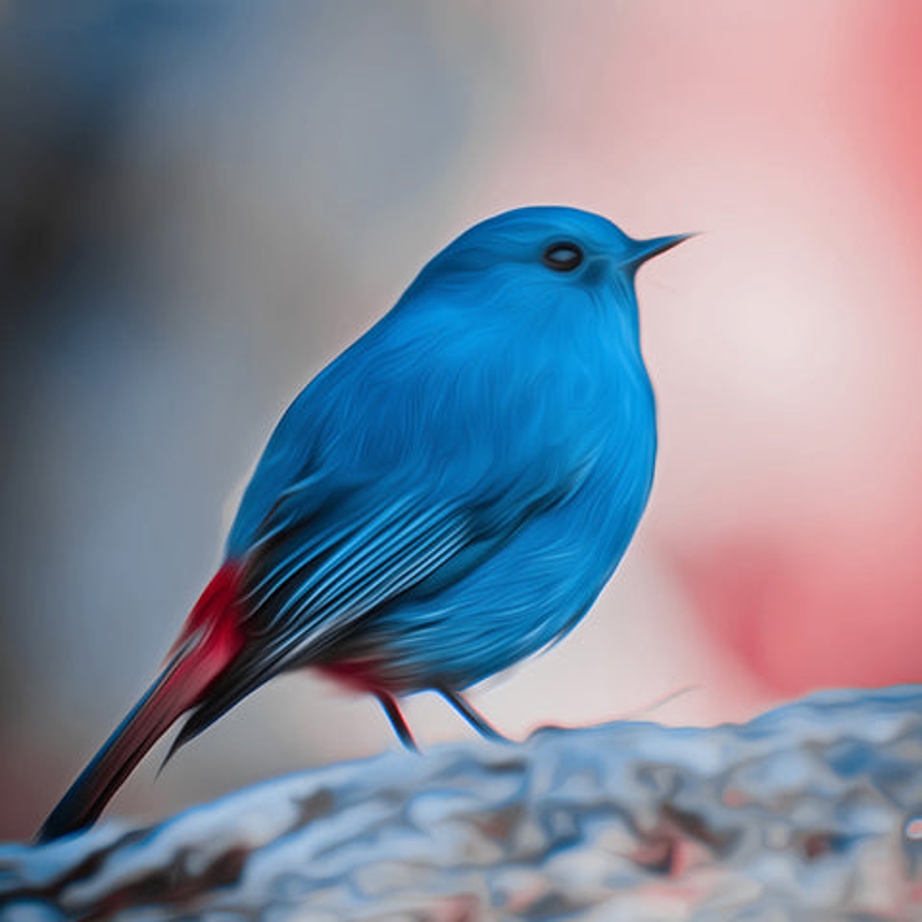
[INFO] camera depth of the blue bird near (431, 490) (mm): 247
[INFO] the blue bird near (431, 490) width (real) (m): 0.05
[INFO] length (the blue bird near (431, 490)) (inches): 5
